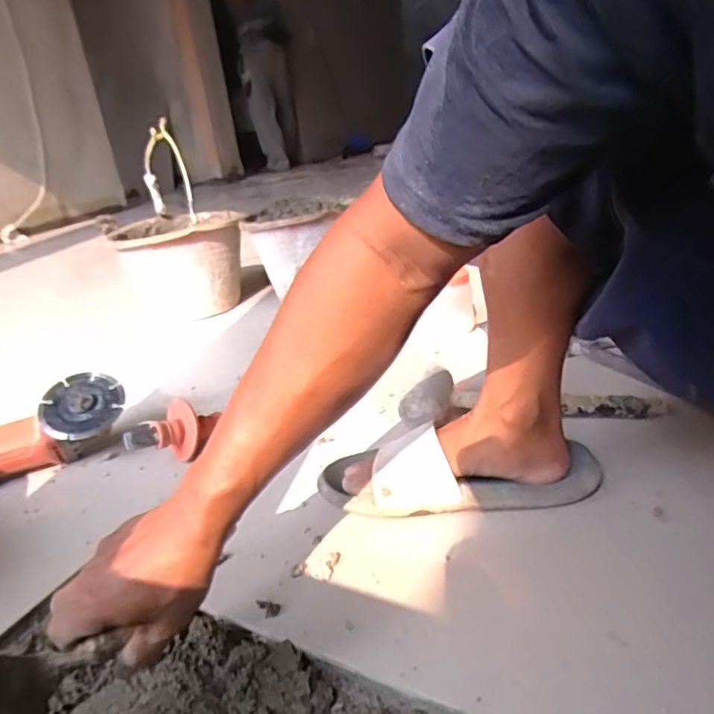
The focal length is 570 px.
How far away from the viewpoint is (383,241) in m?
0.31

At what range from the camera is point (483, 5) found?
23.6cm

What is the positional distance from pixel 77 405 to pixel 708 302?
0.68 meters

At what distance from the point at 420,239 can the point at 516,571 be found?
33.2cm

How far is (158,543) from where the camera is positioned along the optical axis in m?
0.35

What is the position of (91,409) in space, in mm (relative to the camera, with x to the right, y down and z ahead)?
(-333, 66, 709)

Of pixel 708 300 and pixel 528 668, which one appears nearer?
pixel 708 300

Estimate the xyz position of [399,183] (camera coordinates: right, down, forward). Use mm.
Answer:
(22, -87, 286)

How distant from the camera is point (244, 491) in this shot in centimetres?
34.9

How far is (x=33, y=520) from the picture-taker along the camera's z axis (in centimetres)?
64.2

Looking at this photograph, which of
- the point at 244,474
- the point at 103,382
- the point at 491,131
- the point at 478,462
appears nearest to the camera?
the point at 491,131

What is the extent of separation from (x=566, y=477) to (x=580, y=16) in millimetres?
430

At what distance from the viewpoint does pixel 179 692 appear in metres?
0.42

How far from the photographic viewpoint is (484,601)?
46.8 centimetres

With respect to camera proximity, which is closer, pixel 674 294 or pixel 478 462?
pixel 674 294

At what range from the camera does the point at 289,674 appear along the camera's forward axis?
424 millimetres

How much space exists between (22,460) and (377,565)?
47.2 centimetres

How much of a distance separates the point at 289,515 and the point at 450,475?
6.69 inches

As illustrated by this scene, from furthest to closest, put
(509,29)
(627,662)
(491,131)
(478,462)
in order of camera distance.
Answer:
(478,462) > (627,662) > (491,131) > (509,29)

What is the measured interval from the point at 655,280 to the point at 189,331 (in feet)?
3.27

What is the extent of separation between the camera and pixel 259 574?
1.695 ft

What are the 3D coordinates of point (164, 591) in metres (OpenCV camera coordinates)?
(-0.118, 0.144, 0.347)
